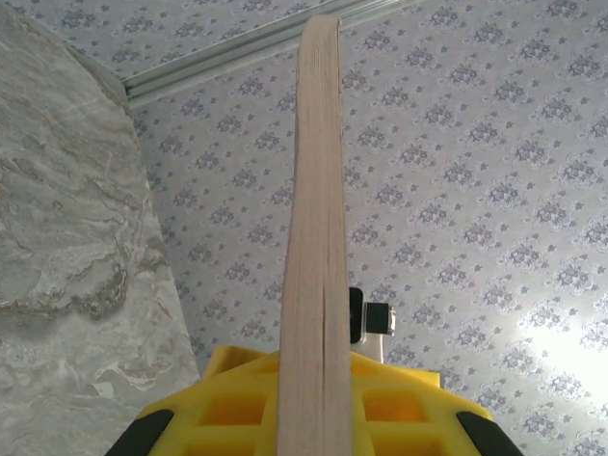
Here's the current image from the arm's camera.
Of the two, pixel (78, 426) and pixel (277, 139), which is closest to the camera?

Pixel (78, 426).

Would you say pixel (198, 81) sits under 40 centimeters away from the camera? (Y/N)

N.

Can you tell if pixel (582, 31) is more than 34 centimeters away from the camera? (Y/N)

Y.

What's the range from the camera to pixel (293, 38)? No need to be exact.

74 centimeters.

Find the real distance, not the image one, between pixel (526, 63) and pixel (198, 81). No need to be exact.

63 centimeters.

